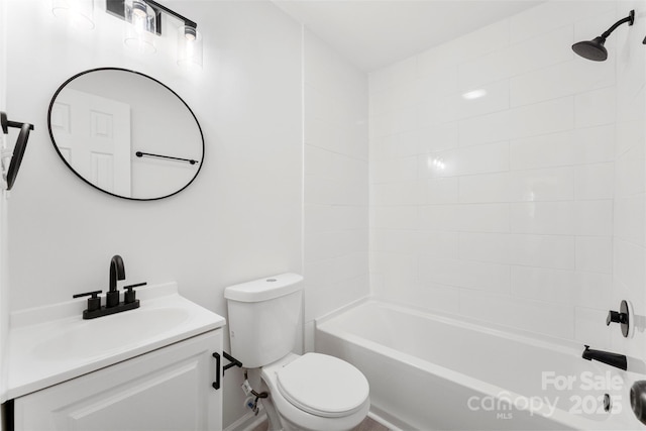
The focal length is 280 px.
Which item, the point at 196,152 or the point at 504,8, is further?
the point at 504,8

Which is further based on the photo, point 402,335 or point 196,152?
point 402,335

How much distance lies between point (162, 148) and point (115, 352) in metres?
0.88

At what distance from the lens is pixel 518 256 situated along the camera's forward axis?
187cm

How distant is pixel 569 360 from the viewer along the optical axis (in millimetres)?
1629

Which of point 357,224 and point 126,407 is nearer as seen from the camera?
point 126,407

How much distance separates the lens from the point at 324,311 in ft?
6.98

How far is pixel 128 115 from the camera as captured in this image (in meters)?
1.22

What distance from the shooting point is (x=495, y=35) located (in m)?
1.95

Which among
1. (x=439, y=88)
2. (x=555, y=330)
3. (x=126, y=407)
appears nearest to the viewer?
(x=126, y=407)

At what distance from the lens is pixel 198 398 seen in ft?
3.26

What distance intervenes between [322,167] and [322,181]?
0.35ft

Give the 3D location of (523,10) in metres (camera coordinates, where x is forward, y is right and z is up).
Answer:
(1.83, 1.29, 1.32)

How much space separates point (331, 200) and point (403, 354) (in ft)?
3.77

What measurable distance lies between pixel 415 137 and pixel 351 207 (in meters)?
0.77

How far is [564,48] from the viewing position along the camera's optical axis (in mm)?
1708

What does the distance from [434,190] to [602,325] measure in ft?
4.08

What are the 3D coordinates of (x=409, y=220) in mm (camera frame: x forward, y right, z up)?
(2361, 715, -42)

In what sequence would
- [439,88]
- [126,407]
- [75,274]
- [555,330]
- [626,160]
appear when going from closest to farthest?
1. [126,407]
2. [75,274]
3. [626,160]
4. [555,330]
5. [439,88]

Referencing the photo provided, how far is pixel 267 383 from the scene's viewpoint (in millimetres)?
1464

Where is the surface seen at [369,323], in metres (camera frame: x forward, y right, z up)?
(2.33, 0.38, -0.88)

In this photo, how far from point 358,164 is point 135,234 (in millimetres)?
1763

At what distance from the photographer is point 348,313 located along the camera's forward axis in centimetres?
227
